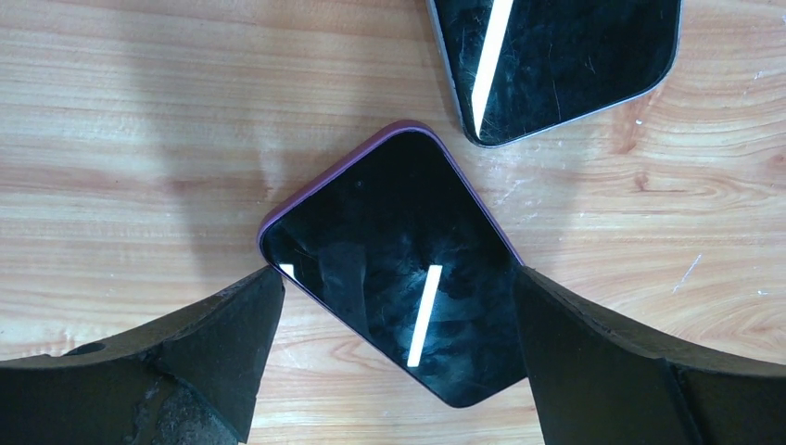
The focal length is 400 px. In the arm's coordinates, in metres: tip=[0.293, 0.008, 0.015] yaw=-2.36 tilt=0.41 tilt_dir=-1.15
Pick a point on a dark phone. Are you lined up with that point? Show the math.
Dark phone: at (386, 240)
Spot straight below the gripper: (396, 271)
Gap right in the image ≈ -0.003 m
Gap up in the image ≈ 0.014 m
Image right, in the arm's axes = (cos(yaw), sin(yaw)) = (cos(-2.36), sin(-2.36)) = (-0.710, -0.704)
Image up, in the arm's axes = (-sin(yaw), cos(yaw)) = (0.704, -0.710)
Move = gap right × image right + gap up × image up = -0.003 × (-0.710, -0.704) + 0.014 × (0.704, -0.710) = (0.012, -0.008) m
Target = tip + move = (0.293, 0.008) + (0.012, -0.008) = (0.305, 0.000) m
Distance to move = √(0.012² + (-0.008)²) = 0.014 m
Lined up (within 0.02 m)? 0.014 < 0.02, so yes
